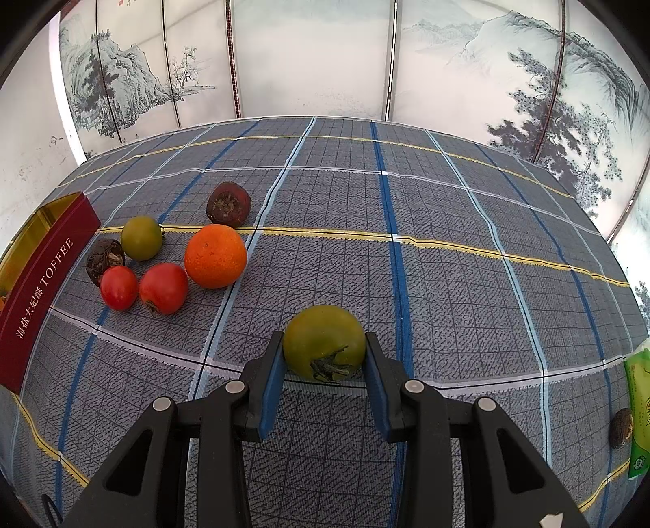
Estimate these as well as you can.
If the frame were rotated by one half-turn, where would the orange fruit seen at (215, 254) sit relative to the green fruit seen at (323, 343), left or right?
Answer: Right
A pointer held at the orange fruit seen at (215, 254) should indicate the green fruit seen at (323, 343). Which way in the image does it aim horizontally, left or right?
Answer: Right
